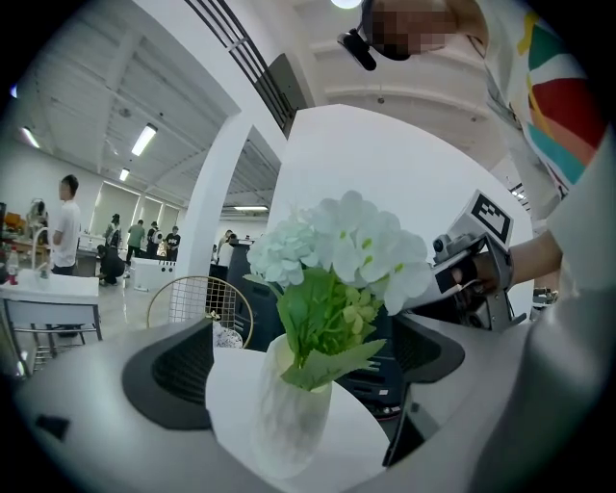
[INFO] depth to pixel (195, 156): 2.14 m
[INFO] depth to pixel (253, 216): 5.07 m
[INFO] depth to pixel (361, 166): 1.68 m
[INFO] depth to pixel (261, 154): 1.84 m
[INFO] depth to pixel (302, 179): 1.88 m
[INFO] depth to pixel (346, 164): 1.74 m
[INFO] estimated depth of pixel (289, 113): 2.15 m
[INFO] est. distance pixel (346, 164) to pixel (302, 179): 0.63 m
